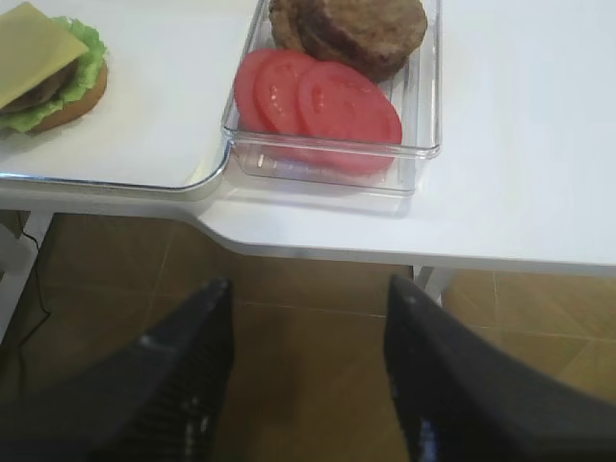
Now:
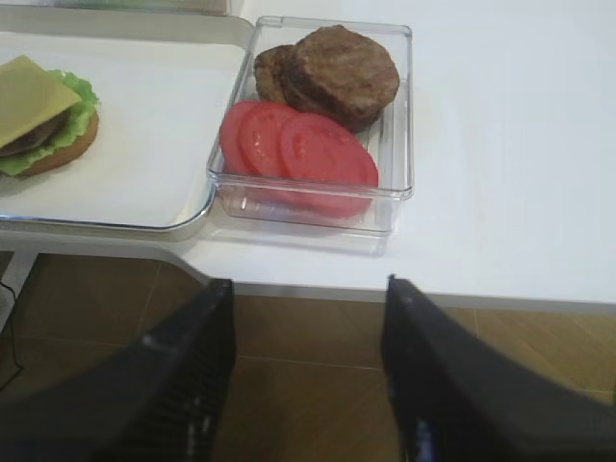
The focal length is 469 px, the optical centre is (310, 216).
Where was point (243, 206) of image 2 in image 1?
[259, 164]
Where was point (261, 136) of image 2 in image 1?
[278, 88]
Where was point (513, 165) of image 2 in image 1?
[547, 116]
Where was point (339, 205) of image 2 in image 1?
[360, 163]
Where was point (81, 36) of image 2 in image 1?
out of view
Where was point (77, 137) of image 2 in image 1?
[86, 90]
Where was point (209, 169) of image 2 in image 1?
[224, 126]
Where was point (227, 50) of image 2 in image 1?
out of view
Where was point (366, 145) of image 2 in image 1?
[389, 96]
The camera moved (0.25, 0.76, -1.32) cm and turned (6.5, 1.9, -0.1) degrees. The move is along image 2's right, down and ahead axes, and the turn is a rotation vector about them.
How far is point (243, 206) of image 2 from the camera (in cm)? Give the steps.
In image 1: (259, 164)
Lens distortion: small
Without the rotation = (259, 164) rotated by (-6.5, -1.9, 0.1) degrees = (244, 217)
Shift in y = 217 - 206 = 11 px
Pixels from centre = 217 - 216 = 1 px
Depth = (focal length × move down - pixels from centre × move ahead) / shift = (469 × 0.76 - 1 × (-1.32)) / 11 = (356.44 - (-1.32)) / 11 = 357.76 / 11 = 32.5 cm
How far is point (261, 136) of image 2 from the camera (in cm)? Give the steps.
In image 1: (278, 88)
Lens distortion: small
Without the rotation = (278, 88) rotated by (-6.5, -1.9, 0.1) degrees = (263, 143)
Shift in y = 143 - 136 = 7 px, too small to triangulate
Estimated depth ≈ 32.4 cm
